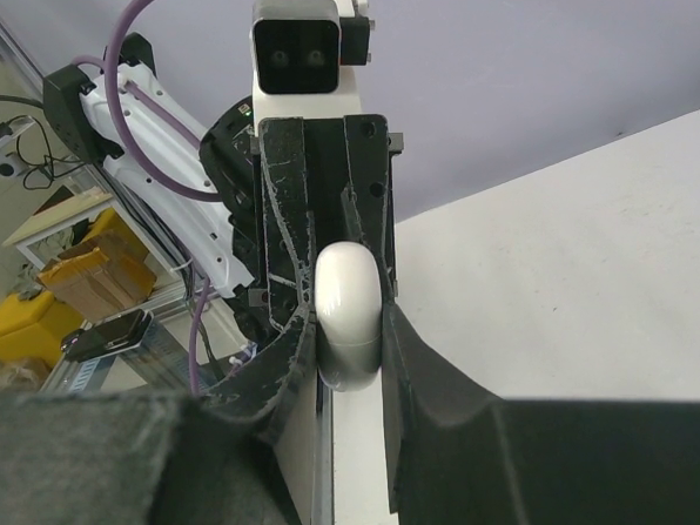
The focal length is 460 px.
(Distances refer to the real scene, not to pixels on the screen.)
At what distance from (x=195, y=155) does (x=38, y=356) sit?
233.9 cm

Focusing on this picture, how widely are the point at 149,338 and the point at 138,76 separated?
0.557 metres

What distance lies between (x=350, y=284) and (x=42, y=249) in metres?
2.461

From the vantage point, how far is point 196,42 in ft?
2.181

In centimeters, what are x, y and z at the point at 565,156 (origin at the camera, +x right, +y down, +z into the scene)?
(38.5, -18.9, 80.4)

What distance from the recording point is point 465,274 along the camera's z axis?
0.607 m

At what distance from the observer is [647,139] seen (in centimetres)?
66.7

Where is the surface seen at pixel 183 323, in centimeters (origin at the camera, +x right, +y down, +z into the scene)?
(-32.5, 11.9, 89.9)

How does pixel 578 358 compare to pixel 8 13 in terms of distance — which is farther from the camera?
pixel 8 13

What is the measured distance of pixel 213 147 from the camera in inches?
11.82

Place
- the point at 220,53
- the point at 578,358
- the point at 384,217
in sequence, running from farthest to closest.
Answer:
the point at 220,53, the point at 578,358, the point at 384,217

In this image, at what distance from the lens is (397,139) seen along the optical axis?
0.780 feet

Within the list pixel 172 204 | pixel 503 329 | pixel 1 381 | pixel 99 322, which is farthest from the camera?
pixel 1 381

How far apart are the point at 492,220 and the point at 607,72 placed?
1.054ft

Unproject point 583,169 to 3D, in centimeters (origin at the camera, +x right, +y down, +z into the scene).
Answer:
(35.0, -13.9, 67.5)

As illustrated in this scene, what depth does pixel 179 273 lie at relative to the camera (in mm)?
837

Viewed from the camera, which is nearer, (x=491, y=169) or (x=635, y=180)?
(x=635, y=180)

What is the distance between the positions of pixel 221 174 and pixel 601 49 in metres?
0.673

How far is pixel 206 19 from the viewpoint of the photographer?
0.647 metres

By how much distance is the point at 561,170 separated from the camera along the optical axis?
0.695 metres

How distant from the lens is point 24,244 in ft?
6.404

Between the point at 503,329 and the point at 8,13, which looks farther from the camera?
the point at 8,13

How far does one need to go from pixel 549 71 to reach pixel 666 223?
0.324 metres
